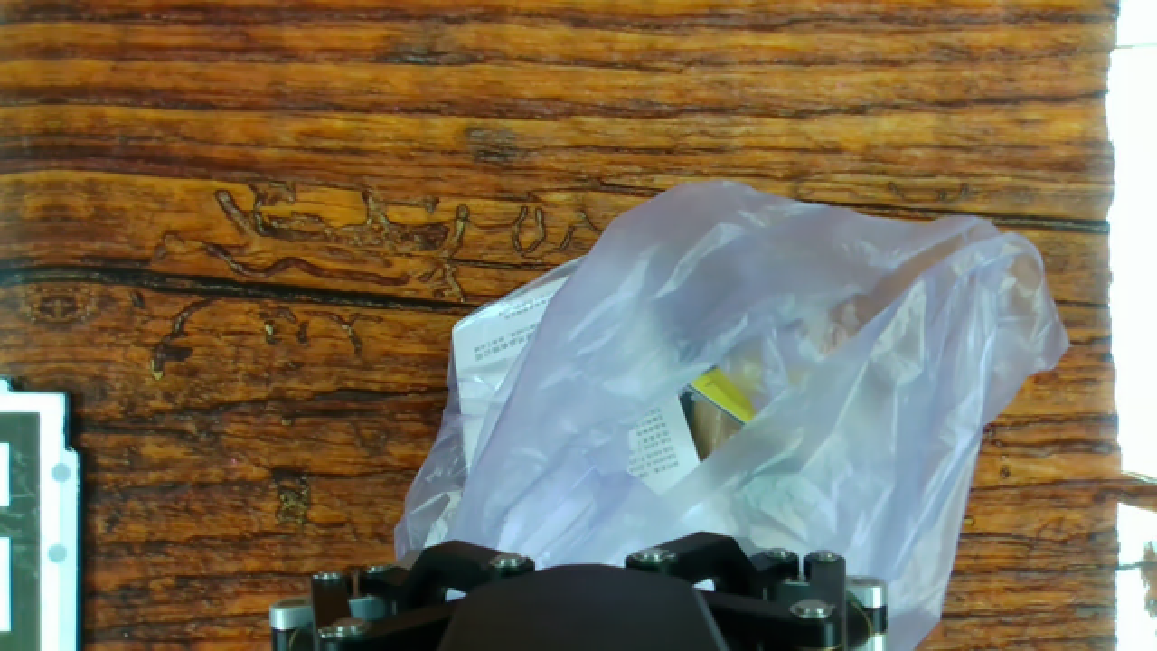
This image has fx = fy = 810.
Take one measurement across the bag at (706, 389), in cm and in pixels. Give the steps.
Real span ≈ 24.6 cm
Edges: (455, 343), (979, 441)
Span in the image = sqrt((979 - 455)^2 + (441 - 343)^2) = 533 px
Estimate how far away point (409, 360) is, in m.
0.439
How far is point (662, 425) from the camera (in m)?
0.373
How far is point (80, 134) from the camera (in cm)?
43.4
